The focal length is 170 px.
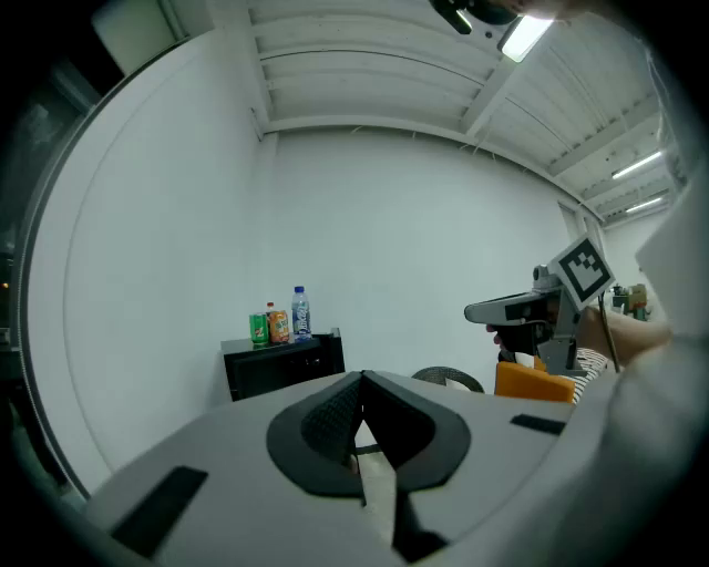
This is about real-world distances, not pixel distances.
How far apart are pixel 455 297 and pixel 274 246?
1.340m

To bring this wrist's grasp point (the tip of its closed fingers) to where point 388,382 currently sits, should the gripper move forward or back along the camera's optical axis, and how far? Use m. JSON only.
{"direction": "back", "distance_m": 0.021}

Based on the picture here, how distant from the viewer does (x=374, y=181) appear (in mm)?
1182

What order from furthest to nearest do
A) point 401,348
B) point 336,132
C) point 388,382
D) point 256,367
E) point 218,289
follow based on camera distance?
point 336,132
point 401,348
point 218,289
point 256,367
point 388,382

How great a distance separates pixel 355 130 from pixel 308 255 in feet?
4.290

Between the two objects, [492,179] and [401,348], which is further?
[492,179]

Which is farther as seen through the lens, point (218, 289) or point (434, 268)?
point (434, 268)

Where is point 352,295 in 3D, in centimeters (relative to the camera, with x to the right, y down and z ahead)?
(-1.8, 6.6, 106.2)

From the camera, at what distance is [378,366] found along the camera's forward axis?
1.026m

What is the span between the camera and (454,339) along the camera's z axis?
43.02 inches

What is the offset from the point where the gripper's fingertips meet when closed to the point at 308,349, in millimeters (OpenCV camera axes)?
(-183, 187, 477)

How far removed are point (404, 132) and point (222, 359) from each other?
2.333 metres

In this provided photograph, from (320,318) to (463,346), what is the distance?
106.2cm

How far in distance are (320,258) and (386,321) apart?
1.941ft

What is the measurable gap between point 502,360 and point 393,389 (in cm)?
167.4

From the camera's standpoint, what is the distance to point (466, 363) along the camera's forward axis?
3.537 feet

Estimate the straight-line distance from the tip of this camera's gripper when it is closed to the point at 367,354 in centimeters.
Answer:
100.3

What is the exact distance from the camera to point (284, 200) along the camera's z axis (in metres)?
1.092

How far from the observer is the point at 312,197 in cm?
111.5

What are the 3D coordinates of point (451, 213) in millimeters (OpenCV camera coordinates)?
(792, -594, 1216)

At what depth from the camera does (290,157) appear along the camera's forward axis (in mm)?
1144

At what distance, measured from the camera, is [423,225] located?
3.845 feet

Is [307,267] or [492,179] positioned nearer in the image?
[307,267]

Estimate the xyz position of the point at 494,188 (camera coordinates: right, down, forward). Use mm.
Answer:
(1478, -1024, 1332)

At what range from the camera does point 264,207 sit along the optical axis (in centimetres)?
103.2

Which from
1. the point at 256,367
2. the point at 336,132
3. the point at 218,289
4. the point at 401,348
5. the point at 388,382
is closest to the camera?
the point at 388,382

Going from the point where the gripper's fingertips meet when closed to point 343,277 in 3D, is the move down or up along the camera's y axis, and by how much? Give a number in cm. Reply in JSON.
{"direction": "up", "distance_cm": 10.1}
